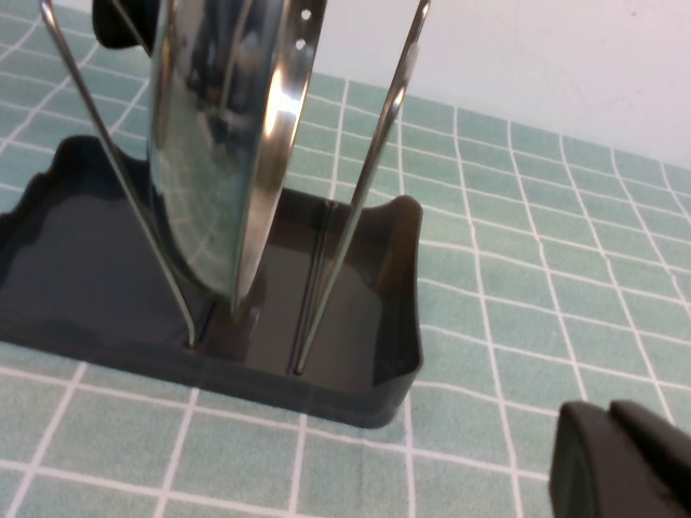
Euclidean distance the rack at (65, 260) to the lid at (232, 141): 0.185 m
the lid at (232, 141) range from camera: 0.192 m
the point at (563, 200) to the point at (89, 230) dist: 0.348 m
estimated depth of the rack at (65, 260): 0.338 m
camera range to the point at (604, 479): 0.090 m
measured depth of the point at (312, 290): 0.366 m
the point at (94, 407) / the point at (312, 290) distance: 0.132 m
